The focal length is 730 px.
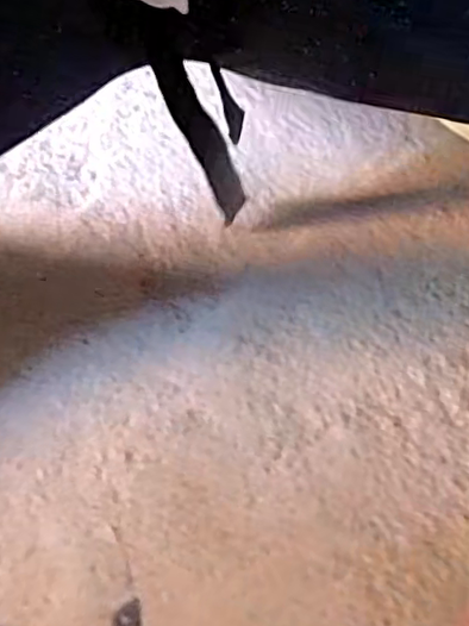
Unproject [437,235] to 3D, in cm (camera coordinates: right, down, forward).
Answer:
(16.3, -6.3, 57.9)

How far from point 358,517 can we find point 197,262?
0.223 meters

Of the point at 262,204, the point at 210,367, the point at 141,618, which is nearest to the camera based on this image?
the point at 141,618

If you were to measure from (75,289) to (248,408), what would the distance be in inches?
6.46

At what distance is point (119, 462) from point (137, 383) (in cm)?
5.7

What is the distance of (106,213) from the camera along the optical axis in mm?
598

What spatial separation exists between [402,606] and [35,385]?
0.959 ft

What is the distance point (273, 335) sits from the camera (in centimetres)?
55.0

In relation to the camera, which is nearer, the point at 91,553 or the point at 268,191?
the point at 91,553

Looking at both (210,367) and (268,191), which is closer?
(210,367)

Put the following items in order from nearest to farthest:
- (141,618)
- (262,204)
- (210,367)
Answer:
(141,618), (210,367), (262,204)

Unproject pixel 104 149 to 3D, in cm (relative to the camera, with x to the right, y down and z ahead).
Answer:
(-11.1, -14.1, 61.9)

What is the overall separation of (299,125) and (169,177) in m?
0.122

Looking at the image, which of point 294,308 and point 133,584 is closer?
point 133,584

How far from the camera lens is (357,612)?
0.481 meters

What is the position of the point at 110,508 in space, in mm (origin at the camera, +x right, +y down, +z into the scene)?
(-83, 129, 506)

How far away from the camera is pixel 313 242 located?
583mm

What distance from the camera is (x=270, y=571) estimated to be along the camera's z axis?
0.490 metres

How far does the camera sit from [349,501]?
508mm

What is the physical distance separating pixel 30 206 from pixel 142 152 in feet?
0.336

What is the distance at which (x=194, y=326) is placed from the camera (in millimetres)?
556

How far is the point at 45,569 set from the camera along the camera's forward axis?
495 mm

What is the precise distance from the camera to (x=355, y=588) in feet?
1.598
